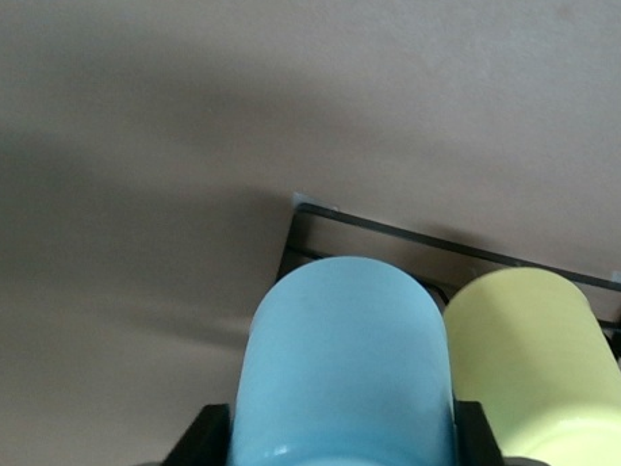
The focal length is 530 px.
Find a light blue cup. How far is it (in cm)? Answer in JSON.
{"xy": [341, 450], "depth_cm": 11.8}
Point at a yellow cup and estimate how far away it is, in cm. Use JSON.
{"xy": [531, 355], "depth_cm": 21.7}
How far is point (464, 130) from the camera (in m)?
0.30
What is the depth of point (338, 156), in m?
0.30
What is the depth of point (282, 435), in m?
0.12
